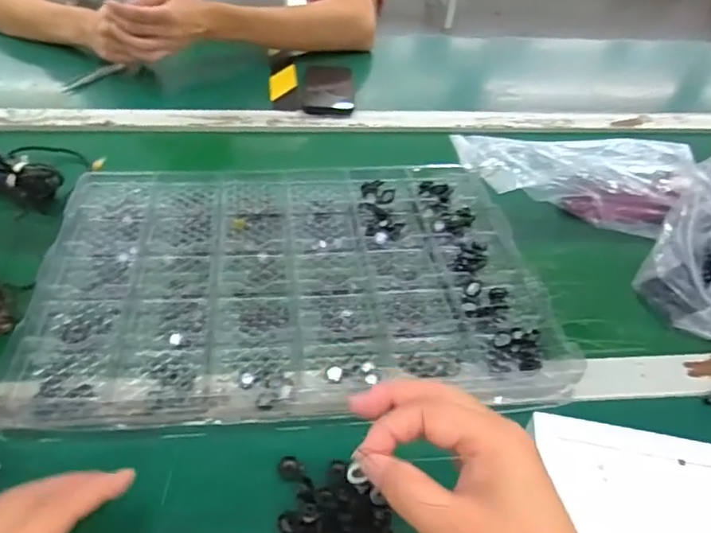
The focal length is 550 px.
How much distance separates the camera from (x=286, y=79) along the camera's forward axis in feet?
2.865

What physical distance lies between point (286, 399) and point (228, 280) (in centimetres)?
13.9

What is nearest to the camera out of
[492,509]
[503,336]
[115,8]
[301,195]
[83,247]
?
[492,509]

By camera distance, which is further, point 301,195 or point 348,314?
point 301,195

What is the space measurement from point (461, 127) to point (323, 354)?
46.8 centimetres

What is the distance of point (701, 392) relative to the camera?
0.470m

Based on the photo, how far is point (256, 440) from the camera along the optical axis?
41.7 cm

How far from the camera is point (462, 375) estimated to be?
0.451 metres

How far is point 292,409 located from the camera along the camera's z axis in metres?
0.424

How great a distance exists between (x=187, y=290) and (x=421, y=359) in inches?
8.69

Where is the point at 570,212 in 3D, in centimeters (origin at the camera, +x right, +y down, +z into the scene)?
(25.6, -6.4, 67.1)

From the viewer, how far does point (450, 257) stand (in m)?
0.549

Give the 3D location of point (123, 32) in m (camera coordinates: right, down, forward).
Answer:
(-0.334, -0.337, 0.781)

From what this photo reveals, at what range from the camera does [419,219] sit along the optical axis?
58.6 cm

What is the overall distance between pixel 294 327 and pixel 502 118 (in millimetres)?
505

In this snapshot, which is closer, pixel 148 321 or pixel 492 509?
pixel 492 509

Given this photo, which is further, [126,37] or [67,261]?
[126,37]

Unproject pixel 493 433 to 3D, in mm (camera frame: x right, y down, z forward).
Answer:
(60, 73, 245)

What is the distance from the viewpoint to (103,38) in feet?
2.646

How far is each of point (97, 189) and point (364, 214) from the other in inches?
11.32

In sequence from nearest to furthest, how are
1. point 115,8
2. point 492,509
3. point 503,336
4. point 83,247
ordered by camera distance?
point 492,509, point 503,336, point 83,247, point 115,8

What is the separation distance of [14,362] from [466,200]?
459 millimetres

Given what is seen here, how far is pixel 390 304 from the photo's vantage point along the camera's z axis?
503 millimetres
